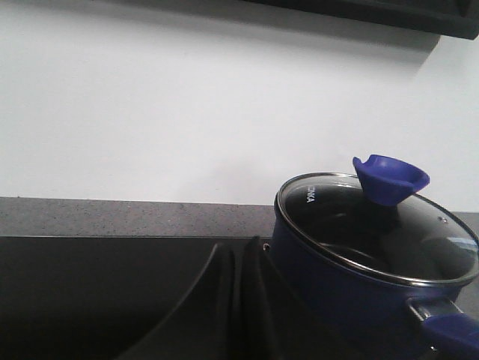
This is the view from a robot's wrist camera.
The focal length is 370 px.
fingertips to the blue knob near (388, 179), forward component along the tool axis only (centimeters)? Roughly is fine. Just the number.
16
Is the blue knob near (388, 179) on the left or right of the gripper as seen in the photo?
right
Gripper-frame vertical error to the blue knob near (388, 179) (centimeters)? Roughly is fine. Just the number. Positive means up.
-4
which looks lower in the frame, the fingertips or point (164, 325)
point (164, 325)
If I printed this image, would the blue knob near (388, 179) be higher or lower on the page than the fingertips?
higher
